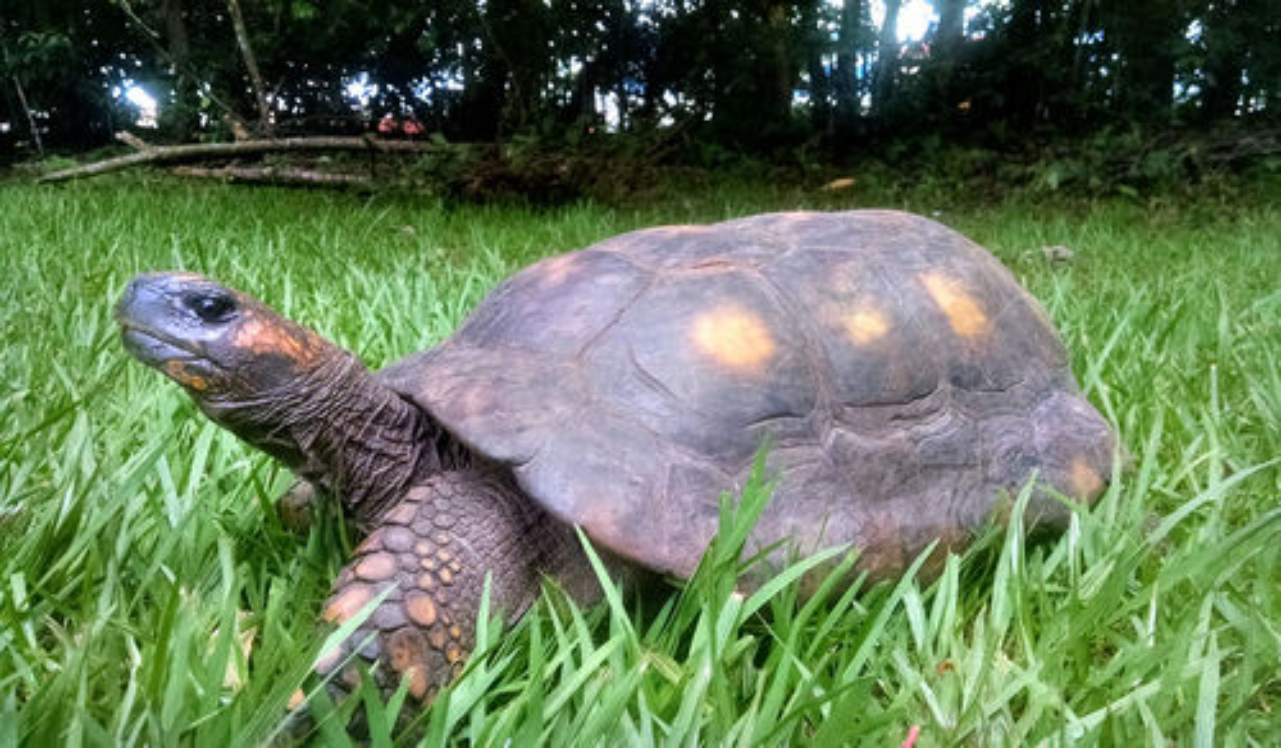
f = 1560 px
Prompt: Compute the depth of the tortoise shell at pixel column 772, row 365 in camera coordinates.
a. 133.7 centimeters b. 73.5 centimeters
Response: b

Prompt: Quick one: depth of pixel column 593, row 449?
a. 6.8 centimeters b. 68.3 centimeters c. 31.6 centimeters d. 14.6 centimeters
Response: b

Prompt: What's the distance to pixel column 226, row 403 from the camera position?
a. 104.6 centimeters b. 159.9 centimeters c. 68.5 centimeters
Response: c

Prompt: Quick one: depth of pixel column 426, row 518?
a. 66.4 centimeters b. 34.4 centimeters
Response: a

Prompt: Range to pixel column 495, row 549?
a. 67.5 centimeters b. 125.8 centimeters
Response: a

